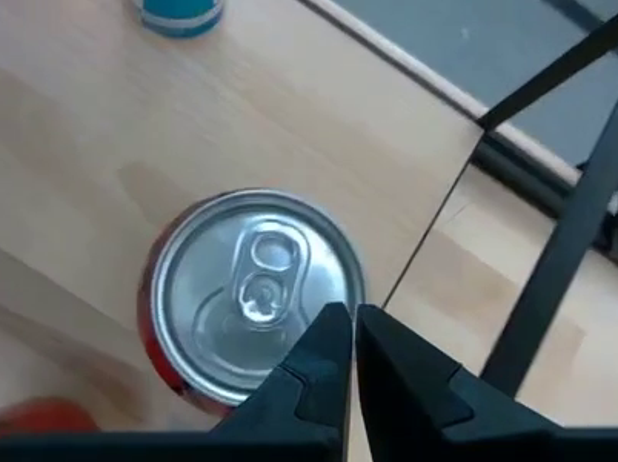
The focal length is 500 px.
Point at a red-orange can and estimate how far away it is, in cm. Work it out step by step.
Position in the image: (251, 264)
Opposite edges: (151, 357), (324, 213)
Apparent size = √((324 − 151)² + (357 − 213)²) = 225 px
Actual size ≈ 5.6 cm
Depth = focal length × actual size / apparent size = 500 × 5.6 / 225 = 12.4 cm
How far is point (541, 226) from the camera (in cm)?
33.0
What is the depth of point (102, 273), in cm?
23.5
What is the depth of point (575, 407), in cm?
31.1
